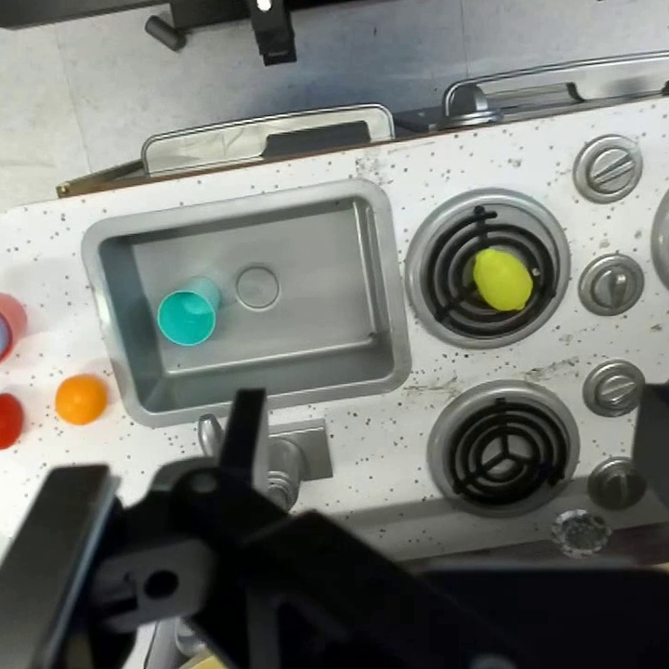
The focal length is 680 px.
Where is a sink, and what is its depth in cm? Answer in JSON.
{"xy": [323, 292], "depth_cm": 63.1}
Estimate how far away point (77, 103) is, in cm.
104.1
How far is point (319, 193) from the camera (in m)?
0.538
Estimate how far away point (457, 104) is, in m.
0.564
